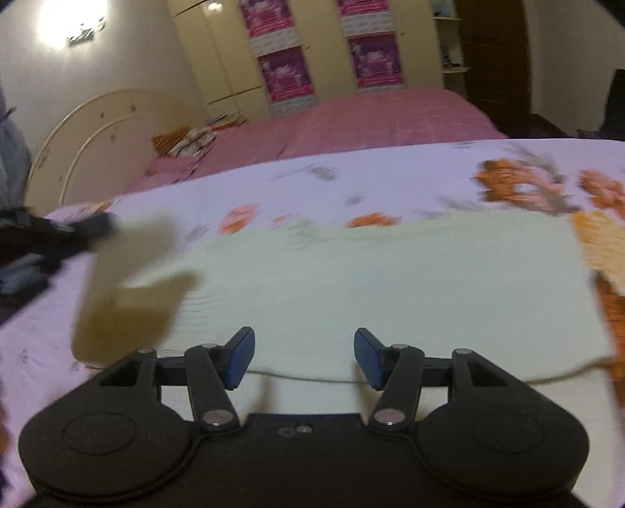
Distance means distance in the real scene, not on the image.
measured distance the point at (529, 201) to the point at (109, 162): 177.8 cm
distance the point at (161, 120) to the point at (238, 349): 213.6 cm
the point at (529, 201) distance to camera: 25.1 cm
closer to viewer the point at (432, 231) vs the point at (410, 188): The point at (432, 231)
